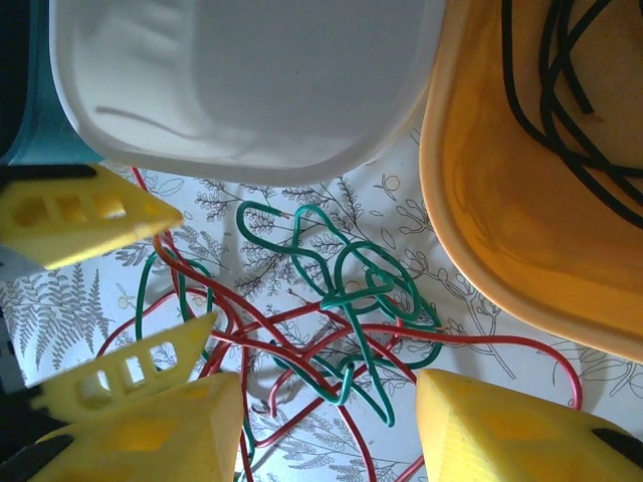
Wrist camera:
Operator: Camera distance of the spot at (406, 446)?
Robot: approximately 19.0 cm
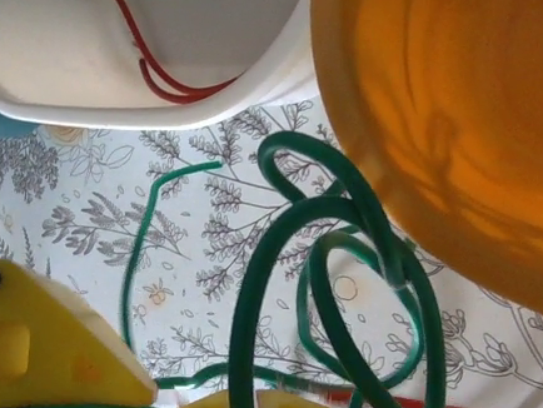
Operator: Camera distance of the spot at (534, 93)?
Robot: approximately 13.1 cm
